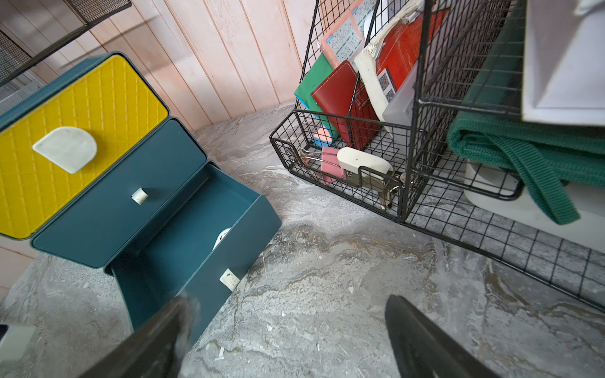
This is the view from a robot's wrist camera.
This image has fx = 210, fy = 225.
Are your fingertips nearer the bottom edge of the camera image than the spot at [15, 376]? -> No.
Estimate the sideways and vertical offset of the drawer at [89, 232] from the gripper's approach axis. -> 22.7 cm left, then 6.2 cm down.
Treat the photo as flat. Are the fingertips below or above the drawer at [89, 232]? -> Below.
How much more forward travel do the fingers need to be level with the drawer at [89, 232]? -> 12.6 cm.
